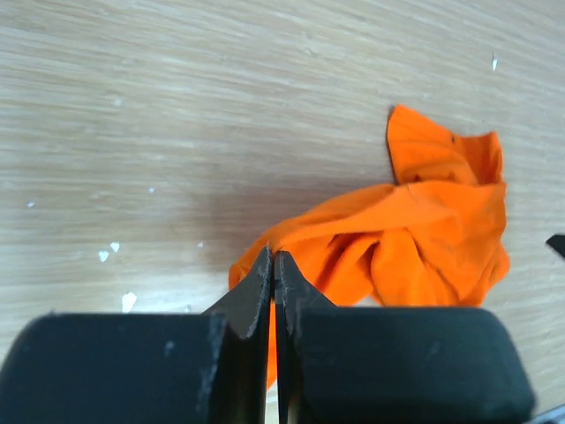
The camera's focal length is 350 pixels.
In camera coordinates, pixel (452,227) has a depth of 36.5 centimetres.
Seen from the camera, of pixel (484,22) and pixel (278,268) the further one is pixel (484,22).
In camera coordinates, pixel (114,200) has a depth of 26.4 centimetres.
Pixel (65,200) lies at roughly 25.0 centimetres from the camera.
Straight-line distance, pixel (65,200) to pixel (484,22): 53.5 centimetres.
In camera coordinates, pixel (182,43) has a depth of 28.7 centimetres.
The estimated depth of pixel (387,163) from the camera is 38.3 centimetres.
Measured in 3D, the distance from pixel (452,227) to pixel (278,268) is 30.4 centimetres.
